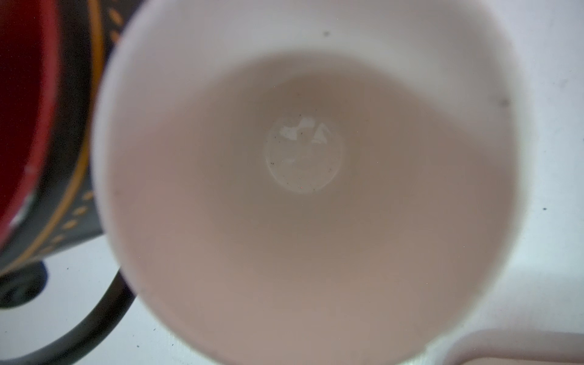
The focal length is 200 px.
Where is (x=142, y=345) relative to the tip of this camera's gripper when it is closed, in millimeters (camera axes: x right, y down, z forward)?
(-125, 78, 75)

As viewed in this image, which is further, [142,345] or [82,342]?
[142,345]

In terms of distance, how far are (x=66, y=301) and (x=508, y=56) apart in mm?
355

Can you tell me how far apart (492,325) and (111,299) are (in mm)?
246

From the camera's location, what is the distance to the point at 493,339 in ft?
0.486

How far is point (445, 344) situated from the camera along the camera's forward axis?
6.01 inches

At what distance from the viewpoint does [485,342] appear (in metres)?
0.149

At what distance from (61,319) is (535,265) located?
1.206 ft

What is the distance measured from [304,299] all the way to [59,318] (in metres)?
0.231

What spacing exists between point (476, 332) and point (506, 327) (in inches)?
0.82

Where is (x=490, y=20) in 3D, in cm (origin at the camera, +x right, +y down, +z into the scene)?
(11.1, -8.3, 11.5)

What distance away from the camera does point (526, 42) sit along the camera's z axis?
12.8 centimetres

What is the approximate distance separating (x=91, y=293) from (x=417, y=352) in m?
0.231

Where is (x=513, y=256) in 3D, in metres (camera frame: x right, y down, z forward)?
(0.153, 0.051, 0.142)

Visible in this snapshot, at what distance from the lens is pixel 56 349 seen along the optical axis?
8.3 cm

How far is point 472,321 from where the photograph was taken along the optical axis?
14.9 cm

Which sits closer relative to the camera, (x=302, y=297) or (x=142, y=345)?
(x=302, y=297)

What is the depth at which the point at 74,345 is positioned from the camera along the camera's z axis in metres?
0.086

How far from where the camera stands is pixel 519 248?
5.57 inches

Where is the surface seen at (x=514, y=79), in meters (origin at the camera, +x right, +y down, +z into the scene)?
(0.124, -0.052, 0.115)

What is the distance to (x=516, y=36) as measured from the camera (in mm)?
127

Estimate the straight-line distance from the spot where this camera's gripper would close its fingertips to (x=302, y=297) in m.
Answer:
0.019
